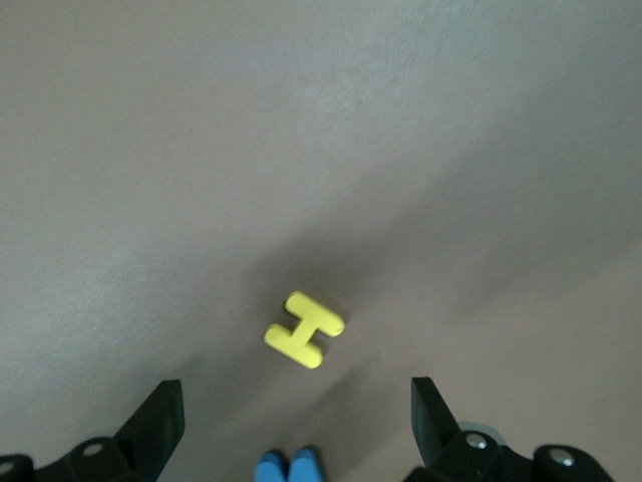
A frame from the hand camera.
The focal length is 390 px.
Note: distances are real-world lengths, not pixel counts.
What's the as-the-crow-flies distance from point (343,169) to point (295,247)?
About 4.6 centimeters, straight-line.
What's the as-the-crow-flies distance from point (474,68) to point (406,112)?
About 4.0 centimeters, straight-line.
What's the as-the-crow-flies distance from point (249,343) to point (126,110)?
About 13.1 centimeters, straight-line.
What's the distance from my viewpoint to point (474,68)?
18.9 centimeters.
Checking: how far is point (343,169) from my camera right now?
Looks like 19.3 centimeters.
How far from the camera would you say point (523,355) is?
Roughly 21.0 centimeters.
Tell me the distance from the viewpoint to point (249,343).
It's roughly 20.4 centimeters from the lens.
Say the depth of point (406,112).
It's about 19.1 centimeters away.
